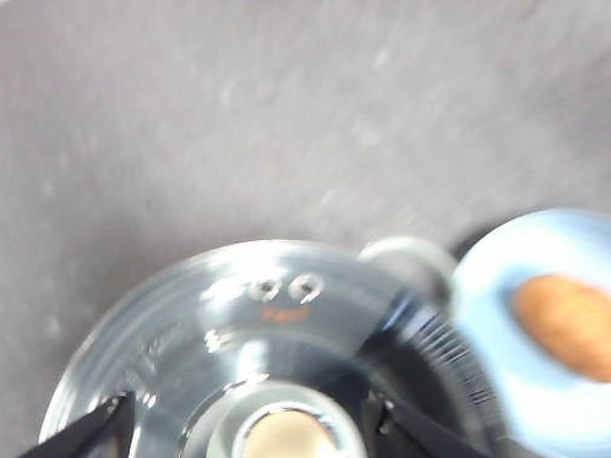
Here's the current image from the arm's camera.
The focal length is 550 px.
Question: If we only count the gripper's forward direction, how far is the orange-brown potato from the fingertips? Give it in cm. Roughly is fine. Format: JSON
Answer: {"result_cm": 25}

Question: sideways move needed to align with the orange-brown potato? Give it in cm. Roughly is fine. Format: JSON Positive means right.
Answer: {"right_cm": 23}

